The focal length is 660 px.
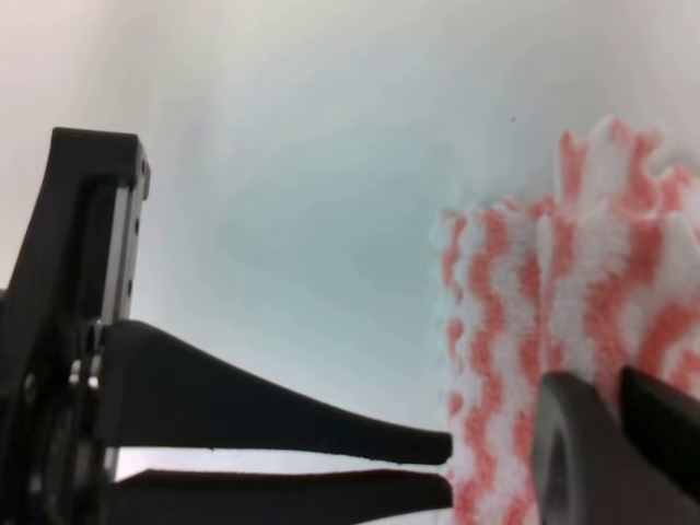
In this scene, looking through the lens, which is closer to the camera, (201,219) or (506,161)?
(506,161)

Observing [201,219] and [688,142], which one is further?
[201,219]

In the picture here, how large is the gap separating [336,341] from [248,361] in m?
0.04

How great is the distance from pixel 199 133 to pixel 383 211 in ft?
0.28

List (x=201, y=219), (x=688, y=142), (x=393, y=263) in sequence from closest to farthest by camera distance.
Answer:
(x=688, y=142)
(x=393, y=263)
(x=201, y=219)

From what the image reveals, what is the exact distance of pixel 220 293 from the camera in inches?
9.64

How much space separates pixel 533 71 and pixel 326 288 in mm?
92

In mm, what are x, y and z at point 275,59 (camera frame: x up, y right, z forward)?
(80, -22, 240)

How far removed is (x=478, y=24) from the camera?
204 millimetres

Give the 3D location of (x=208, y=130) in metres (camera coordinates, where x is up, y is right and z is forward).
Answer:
(0.057, -0.049, 0.253)

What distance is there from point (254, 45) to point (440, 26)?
0.07 metres

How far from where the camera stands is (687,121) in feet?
0.57

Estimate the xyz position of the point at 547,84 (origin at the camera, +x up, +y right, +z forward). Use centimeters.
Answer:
(5.7, 6.0, 19.3)

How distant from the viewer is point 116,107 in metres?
0.28

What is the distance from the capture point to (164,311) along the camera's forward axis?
10.13 inches

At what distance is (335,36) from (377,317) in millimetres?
98

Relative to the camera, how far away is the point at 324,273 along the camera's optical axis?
22.4 cm

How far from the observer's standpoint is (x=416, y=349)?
20.5 centimetres

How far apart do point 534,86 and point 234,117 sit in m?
0.11

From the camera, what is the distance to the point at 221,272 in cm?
24.5

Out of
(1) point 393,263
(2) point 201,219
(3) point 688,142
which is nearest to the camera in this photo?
(3) point 688,142

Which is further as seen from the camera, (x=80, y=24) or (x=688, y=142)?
(x=80, y=24)

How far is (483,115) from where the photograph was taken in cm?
20.1
